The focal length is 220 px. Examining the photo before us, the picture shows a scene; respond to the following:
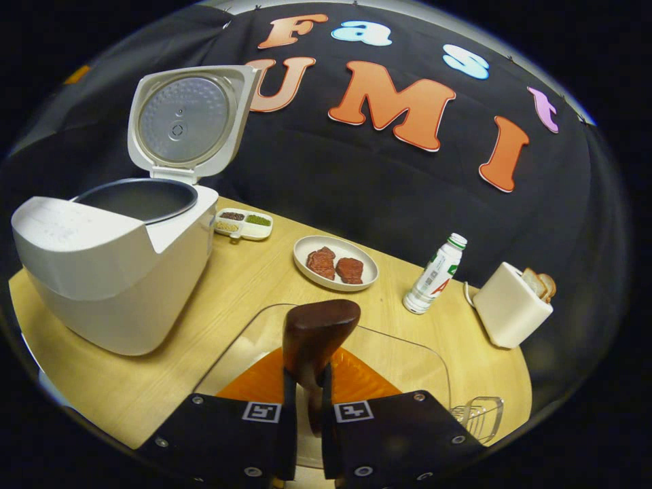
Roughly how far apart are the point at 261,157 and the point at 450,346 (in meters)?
0.836

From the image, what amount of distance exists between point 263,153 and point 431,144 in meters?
0.571

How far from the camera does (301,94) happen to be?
0.566m

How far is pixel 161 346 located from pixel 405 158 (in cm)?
75.5

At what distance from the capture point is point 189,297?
0.282 m

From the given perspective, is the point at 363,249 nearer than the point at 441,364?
No

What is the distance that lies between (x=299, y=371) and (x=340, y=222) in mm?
675

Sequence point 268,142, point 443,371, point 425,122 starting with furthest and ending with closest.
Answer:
point 268,142 > point 425,122 > point 443,371

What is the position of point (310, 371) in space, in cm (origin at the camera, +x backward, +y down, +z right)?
(-9.2, 7.1, -0.6)

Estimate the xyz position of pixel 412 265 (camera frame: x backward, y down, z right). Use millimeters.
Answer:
(-655, 73, 277)

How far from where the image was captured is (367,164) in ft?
2.095

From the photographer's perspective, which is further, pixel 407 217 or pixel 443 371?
pixel 407 217

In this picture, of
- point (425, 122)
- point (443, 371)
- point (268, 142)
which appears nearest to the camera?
point (443, 371)

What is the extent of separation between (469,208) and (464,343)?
0.482 meters

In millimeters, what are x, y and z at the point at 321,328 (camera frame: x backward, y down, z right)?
(-78, 36, -1)

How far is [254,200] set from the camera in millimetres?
789

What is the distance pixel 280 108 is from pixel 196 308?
2.391 feet

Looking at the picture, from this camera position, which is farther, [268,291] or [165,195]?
[268,291]

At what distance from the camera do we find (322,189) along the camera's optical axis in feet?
2.333

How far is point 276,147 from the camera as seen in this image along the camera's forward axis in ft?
2.217

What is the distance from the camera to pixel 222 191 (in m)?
0.808

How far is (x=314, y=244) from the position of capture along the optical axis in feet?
1.846

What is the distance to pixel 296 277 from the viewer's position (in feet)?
1.402
